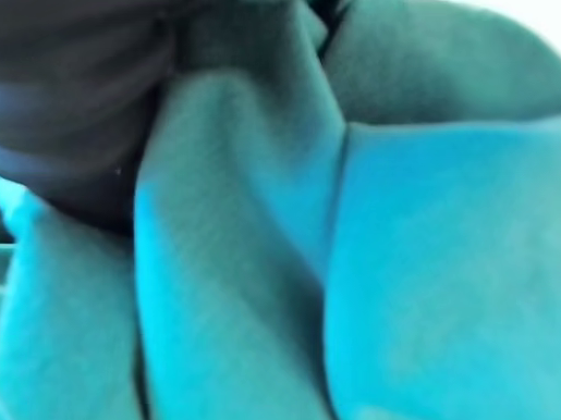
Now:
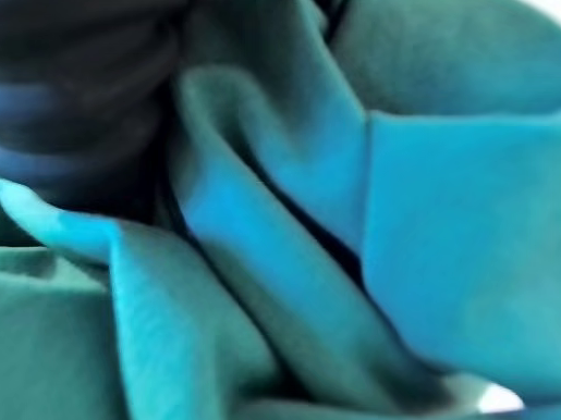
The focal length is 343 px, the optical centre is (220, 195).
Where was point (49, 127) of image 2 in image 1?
on the gripper
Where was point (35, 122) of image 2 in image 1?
on the gripper
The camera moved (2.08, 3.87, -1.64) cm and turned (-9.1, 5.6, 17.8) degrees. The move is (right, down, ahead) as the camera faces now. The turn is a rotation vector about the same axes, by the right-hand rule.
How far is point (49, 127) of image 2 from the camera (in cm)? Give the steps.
Same point in image 1: it moves with the camera, so can't triangulate
Depth by eye ≈ 6.0 cm
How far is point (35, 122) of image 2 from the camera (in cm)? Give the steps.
Same point in image 1: it moves with the camera, so can't triangulate
Depth by eye ≈ 5.9 cm
